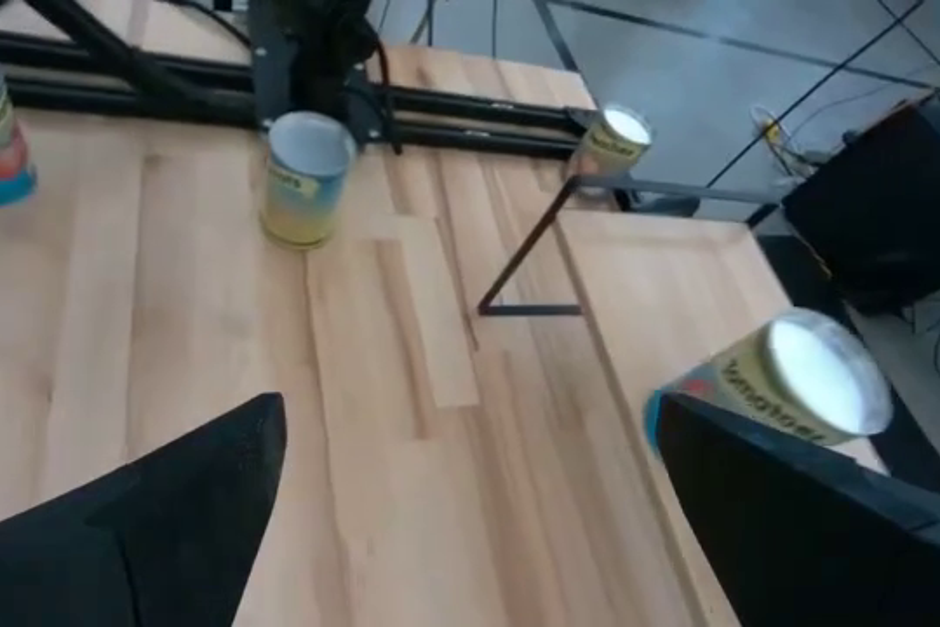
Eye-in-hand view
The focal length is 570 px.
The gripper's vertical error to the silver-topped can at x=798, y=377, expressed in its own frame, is 6 cm down.
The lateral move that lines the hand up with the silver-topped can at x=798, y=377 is 16 cm right.
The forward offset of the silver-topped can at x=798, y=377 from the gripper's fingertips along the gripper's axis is 14 cm.
